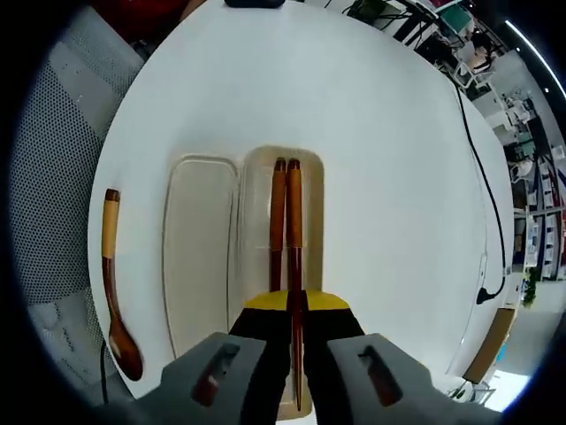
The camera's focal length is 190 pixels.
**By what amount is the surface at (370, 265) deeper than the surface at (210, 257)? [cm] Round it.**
3 cm

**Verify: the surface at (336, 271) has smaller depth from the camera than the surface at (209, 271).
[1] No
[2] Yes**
[1]

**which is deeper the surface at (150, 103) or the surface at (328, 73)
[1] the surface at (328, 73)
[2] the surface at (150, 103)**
[1]

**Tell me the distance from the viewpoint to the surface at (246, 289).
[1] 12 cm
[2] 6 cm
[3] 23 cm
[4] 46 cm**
[1]

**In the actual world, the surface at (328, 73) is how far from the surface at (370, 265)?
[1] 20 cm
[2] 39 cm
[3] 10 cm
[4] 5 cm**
[1]

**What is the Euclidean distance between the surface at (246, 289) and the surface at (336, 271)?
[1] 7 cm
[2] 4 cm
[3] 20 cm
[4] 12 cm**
[1]

